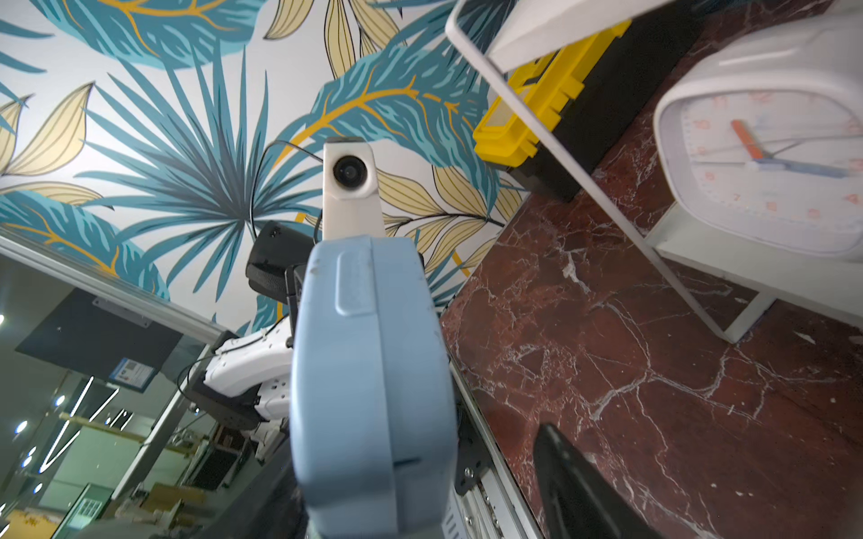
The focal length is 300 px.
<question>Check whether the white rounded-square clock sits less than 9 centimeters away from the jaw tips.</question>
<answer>nope</answer>
